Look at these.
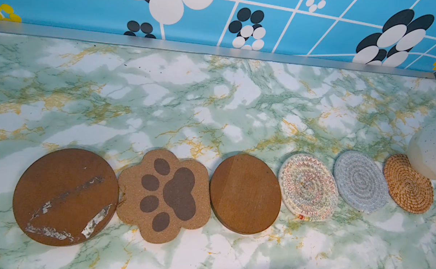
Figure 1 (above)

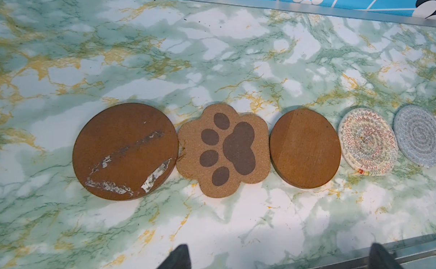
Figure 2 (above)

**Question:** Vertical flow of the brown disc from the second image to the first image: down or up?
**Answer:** down

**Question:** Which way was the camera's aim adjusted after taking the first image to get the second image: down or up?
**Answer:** down

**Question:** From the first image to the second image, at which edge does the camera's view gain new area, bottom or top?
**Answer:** bottom

